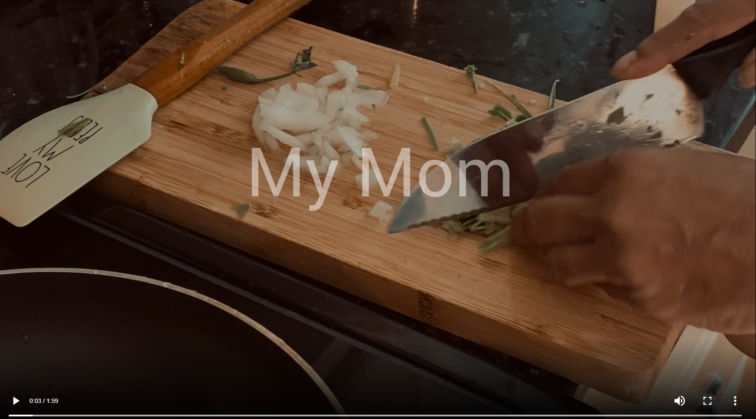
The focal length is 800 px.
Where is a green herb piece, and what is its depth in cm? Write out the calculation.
Position in the image: (255, 79)
Opposite edges: (218, 72), (317, 64)
Size in pixels = √((317 − 218)² + (72 − 64)²) = 99 px
Physical size ≈ 6.4 cm
Distance = focal length × physical size ÷ size in pixels = 800 × 6.4 ÷ 99 = 51.7 cm
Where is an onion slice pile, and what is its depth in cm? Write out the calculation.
Position in the image: (320, 118)
Opposite edges: (252, 126), (385, 104)
Size in pixels = √((385 − 252)² + (126 − 104)²) = 135 px
Physical size ≈ 8.3 cm
Distance = focal length × physical size ÷ size in pixels = 800 × 8.3 ÷ 135 = 49.2 cm
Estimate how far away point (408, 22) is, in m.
0.579
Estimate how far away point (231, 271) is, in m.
0.420
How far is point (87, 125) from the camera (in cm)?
46.9
